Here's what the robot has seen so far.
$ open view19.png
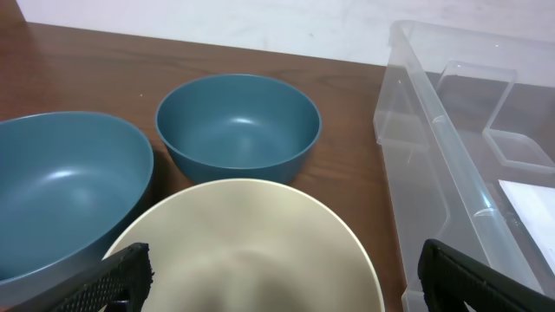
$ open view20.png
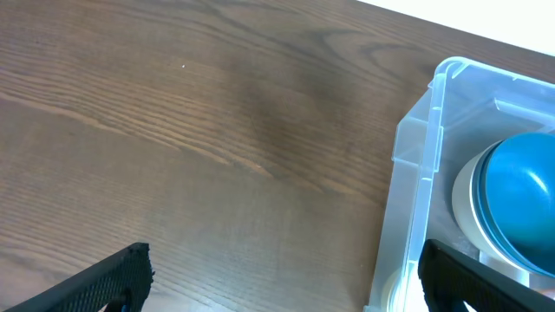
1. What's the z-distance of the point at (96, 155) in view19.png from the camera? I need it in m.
About 0.29 metres.
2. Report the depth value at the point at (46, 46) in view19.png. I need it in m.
About 0.49 metres.
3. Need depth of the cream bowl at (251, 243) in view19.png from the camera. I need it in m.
About 0.23 metres.
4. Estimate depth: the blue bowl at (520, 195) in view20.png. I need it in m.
About 0.38 metres.
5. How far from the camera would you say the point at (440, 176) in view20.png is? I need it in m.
About 0.41 metres.
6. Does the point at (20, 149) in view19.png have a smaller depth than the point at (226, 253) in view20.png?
Yep.
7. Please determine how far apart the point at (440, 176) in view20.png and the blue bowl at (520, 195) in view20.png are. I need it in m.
About 0.10 metres.
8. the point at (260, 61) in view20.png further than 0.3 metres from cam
Yep.
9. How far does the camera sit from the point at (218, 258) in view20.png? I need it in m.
About 0.36 metres.
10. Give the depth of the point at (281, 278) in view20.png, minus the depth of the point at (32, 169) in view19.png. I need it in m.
0.09 metres.
